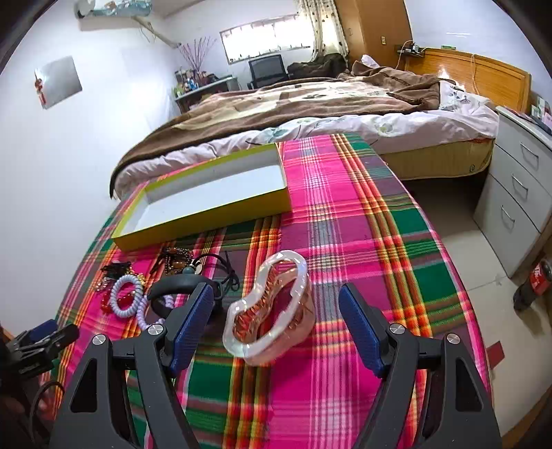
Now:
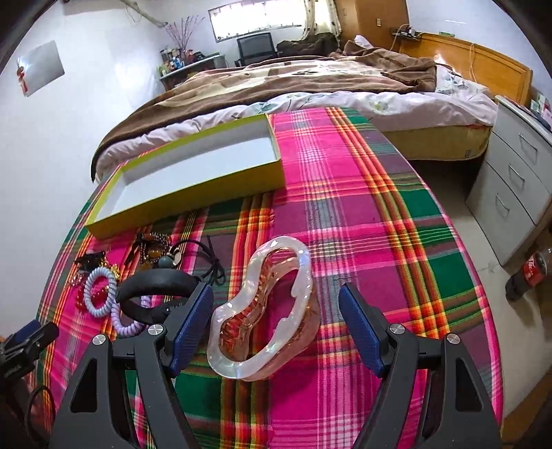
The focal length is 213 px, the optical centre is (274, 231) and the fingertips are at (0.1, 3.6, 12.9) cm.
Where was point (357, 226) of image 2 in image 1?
[351, 242]
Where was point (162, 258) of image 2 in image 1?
[185, 269]
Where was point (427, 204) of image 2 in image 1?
[416, 221]
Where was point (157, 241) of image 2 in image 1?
[180, 254]
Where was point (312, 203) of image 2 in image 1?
[314, 224]
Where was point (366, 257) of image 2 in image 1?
[357, 268]
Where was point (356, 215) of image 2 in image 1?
[351, 233]
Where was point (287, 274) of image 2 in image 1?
[290, 282]
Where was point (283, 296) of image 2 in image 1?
[285, 299]
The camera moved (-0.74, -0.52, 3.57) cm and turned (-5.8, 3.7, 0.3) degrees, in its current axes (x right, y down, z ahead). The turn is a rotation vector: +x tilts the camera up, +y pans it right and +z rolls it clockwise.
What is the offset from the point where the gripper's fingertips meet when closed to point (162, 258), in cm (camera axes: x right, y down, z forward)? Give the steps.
Match in image 1: (185, 269)
Lens distortion: too large to triangulate
Depth by eye ≈ 16.7 cm
Right of the camera ≈ -9.9 cm
Down from the camera ≈ 2.4 cm
From the fingertips = (right, down, depth) - fingertips = (-9.9, 2.4, 16.7) - (0.1, 3.6, 12.9) = (-10.0, -1.2, 3.8) cm
Is that point where the fingertips would close? no
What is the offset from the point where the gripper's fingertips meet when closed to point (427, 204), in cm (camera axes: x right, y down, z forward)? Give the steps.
Match in image 1: (416, 221)
Lens distortion: too large to triangulate
Depth by eye ≈ 16.7 cm
Right of the camera ≈ 15.0 cm
Down from the camera ≈ -2.6 cm
From the fingertips = (right, down, depth) - fingertips = (15.0, -2.6, 16.7) - (0.1, 3.6, 12.9) = (14.9, -6.2, 3.8) cm
Is that point where the fingertips would close? no
